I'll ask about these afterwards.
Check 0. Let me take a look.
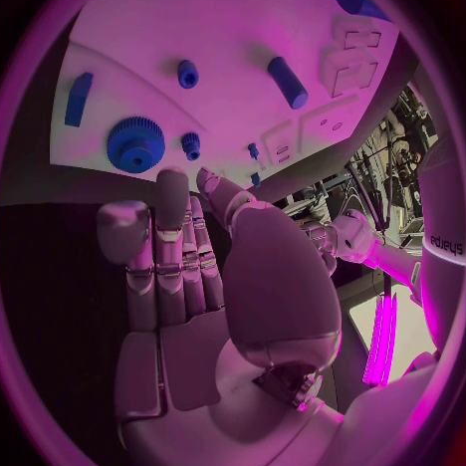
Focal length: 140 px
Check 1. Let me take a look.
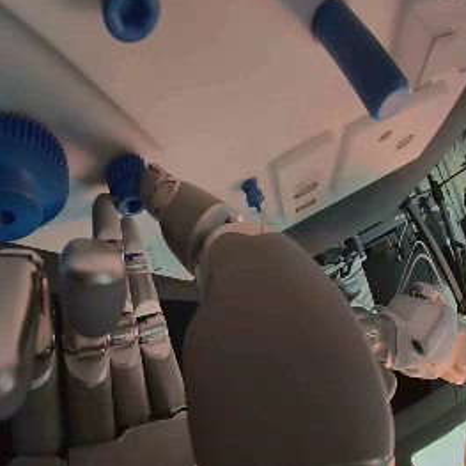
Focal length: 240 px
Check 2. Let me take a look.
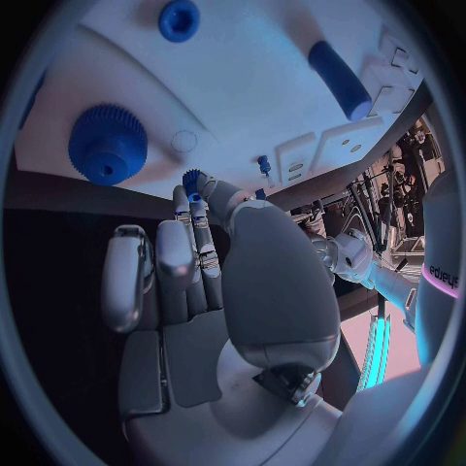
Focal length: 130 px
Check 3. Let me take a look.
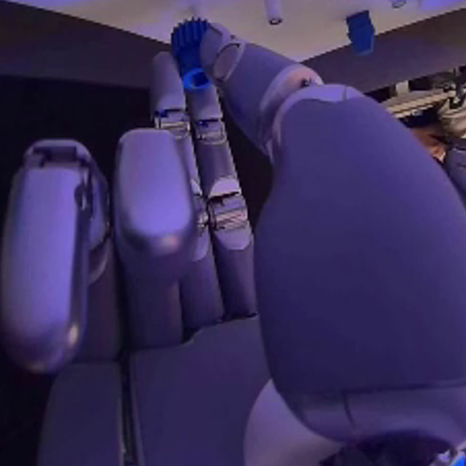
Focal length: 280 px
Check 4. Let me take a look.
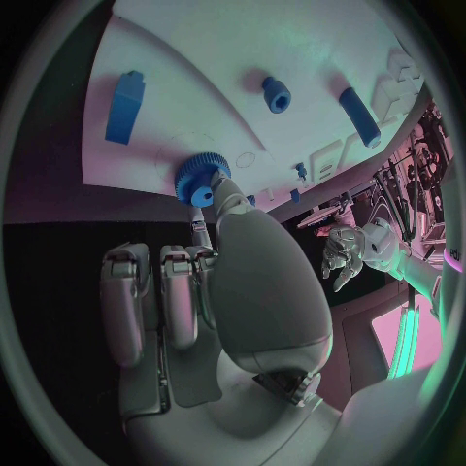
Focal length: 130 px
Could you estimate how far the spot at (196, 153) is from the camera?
about 0.107 m

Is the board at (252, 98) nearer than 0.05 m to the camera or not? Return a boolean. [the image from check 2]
false

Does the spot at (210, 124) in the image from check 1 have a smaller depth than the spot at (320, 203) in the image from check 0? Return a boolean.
true

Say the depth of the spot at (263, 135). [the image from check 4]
about 0.092 m

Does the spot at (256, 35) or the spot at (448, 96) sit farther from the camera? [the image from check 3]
the spot at (448, 96)

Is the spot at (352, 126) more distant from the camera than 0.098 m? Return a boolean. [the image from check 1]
true

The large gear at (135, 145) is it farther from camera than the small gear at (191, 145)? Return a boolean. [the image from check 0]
false

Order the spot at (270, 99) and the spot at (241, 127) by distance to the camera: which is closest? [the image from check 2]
the spot at (270, 99)

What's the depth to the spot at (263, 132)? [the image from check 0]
about 0.172 m

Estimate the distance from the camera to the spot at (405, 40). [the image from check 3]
about 0.234 m

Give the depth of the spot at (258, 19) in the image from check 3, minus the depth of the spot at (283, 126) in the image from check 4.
0.062 m

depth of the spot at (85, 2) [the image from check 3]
about 0.099 m

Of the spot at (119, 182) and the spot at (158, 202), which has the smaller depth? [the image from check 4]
the spot at (119, 182)

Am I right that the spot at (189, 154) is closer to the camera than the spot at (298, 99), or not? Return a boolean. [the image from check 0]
false

